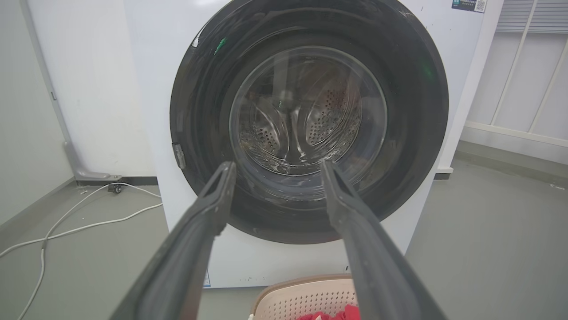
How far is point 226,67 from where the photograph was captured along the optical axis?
0.357 m

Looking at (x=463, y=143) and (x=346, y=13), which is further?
(x=463, y=143)

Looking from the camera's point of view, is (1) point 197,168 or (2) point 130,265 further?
(2) point 130,265

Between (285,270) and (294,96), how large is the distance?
450 mm

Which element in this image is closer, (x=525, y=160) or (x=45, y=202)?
(x=45, y=202)

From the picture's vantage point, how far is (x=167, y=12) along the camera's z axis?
330 millimetres

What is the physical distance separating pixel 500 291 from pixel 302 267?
24.69 inches

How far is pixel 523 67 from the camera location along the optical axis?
1237mm

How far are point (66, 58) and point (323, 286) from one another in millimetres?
1246

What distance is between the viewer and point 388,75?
0.366 m

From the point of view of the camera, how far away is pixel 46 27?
0.796 metres

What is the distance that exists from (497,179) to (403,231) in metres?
1.157

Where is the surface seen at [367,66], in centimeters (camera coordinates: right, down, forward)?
(14.4, -14.7, 36.7)

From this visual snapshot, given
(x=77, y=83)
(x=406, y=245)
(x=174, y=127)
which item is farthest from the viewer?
(x=77, y=83)

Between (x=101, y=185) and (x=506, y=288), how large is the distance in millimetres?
1697

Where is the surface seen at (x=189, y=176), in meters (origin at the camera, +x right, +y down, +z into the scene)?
(-0.174, 0.043, 0.414)

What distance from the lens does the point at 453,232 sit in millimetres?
857

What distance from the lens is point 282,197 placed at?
48.9cm

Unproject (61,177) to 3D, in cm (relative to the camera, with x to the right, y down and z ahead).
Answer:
(-102.1, 11.2, 97.6)

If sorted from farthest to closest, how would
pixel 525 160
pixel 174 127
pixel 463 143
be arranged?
pixel 463 143, pixel 525 160, pixel 174 127

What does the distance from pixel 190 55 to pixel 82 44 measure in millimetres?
863

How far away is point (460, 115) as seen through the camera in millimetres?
1101

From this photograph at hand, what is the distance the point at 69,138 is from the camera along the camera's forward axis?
99.4 cm
